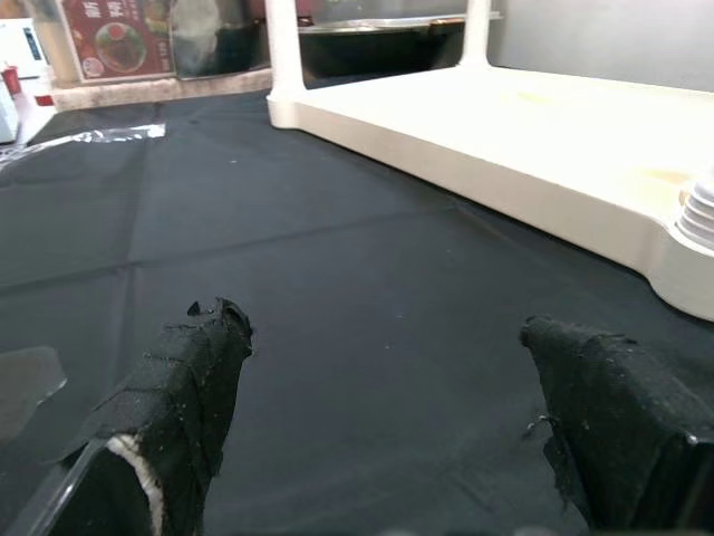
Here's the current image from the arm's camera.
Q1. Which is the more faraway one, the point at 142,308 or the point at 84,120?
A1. point at 84,120

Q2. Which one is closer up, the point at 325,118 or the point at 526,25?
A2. point at 325,118

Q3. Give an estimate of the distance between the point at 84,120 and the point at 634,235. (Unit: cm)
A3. 67.0

